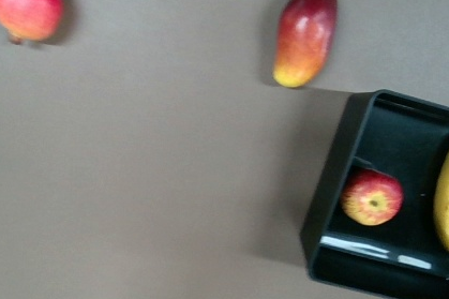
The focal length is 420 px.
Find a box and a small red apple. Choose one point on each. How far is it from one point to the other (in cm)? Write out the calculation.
Box: at (395, 134), depth ≈ 56.6 cm
Small red apple: at (371, 198), depth ≈ 52.2 cm
Difference in the image plane ≈ 10.1 cm
Depth difference = 56.6 - 52.2 = 4.4 cm
Distance = √(difference in the image plane² + depth difference²) = √(10.1² + 4.4²) = 11.0 cm
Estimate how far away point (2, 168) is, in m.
0.588
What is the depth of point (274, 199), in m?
0.596
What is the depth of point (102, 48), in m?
0.539
